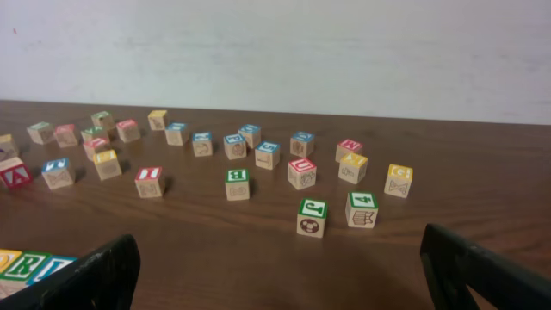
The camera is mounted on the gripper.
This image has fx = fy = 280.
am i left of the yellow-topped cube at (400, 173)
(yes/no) Yes
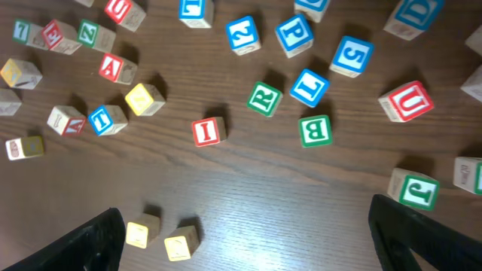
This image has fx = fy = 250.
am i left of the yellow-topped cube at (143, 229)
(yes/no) No
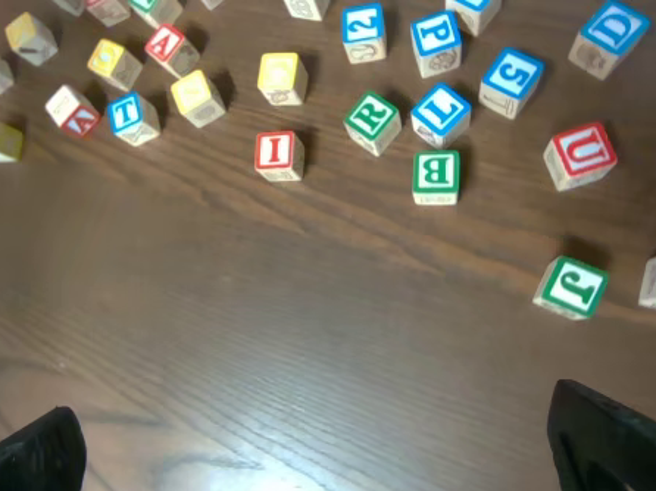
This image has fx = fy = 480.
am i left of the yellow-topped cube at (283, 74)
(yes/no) No
